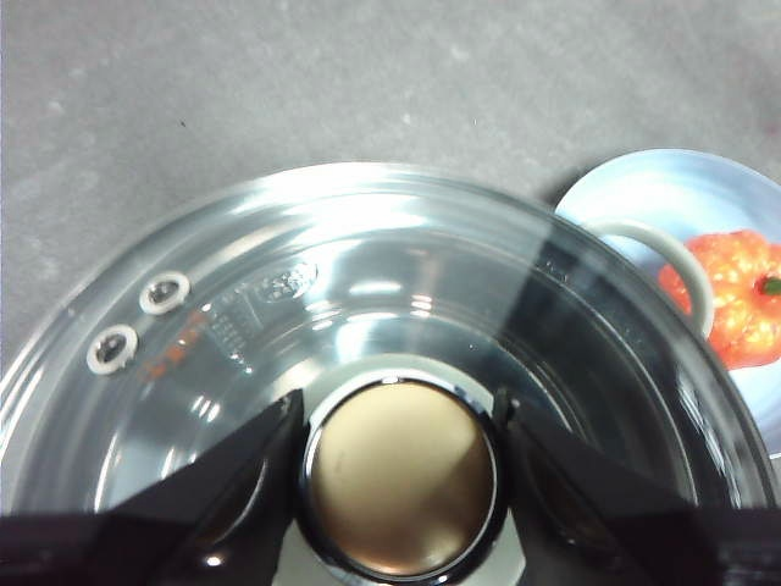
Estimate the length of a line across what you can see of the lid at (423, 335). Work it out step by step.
True size ≈ 23.1 cm
Opposite edges: (36, 339), (694, 333)
Size in pixels = sqrt((694 - 36)^2 + (339 - 333)^2) = 658 px
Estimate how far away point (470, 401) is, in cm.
11.5
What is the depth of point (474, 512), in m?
0.107
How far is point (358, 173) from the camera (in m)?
0.225
